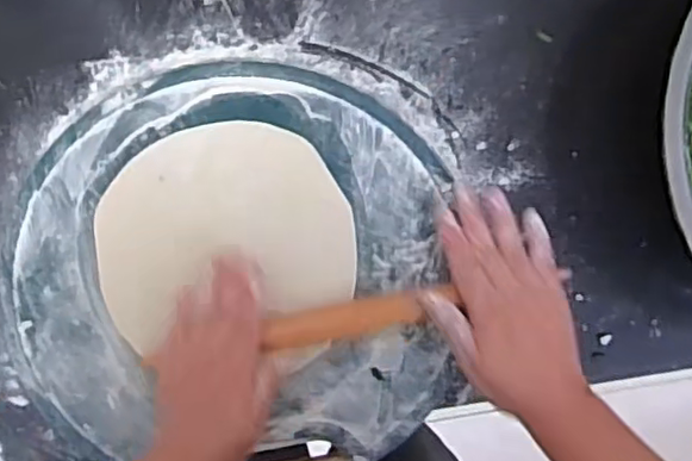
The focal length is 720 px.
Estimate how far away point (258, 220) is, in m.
0.543
